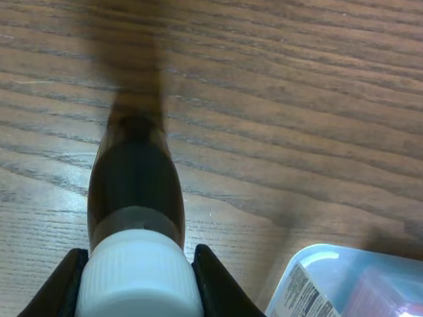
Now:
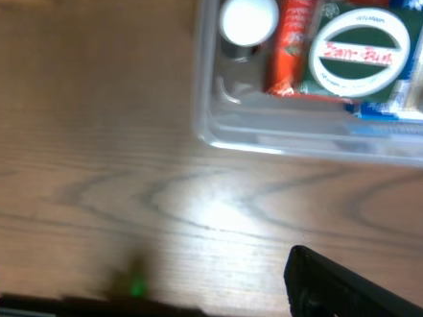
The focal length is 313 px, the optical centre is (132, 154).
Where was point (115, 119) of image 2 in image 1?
out of view
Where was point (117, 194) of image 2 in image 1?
out of view
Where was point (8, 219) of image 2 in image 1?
out of view
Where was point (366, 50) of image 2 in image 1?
out of view
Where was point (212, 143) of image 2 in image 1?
out of view
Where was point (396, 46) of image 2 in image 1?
out of view
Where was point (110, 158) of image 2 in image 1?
out of view
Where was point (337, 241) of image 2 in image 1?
out of view
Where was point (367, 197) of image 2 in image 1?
out of view
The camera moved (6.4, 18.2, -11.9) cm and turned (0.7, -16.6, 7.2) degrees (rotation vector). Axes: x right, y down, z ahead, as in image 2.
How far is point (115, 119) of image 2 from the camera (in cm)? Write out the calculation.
Same point in image 1: out of view, so can't triangulate
Estimated depth ≈ 33.5 cm
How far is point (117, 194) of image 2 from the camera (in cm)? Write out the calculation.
Same point in image 1: out of view, so can't triangulate
Estimated depth ≈ 36.5 cm
